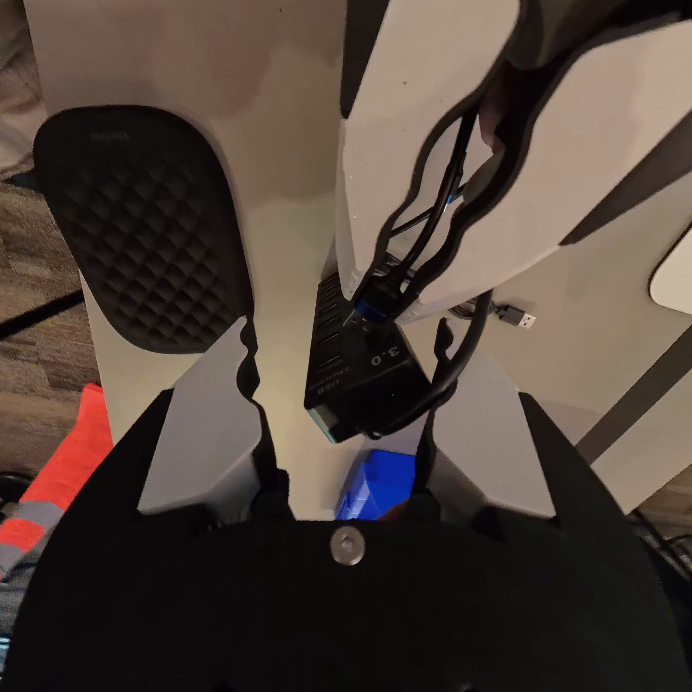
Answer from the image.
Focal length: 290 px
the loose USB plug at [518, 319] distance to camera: 10.8 inches
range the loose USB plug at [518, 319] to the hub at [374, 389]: 9.2 inches
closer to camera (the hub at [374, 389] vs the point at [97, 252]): the hub at [374, 389]
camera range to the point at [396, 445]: 14.5 inches
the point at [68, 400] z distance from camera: 48.8 inches
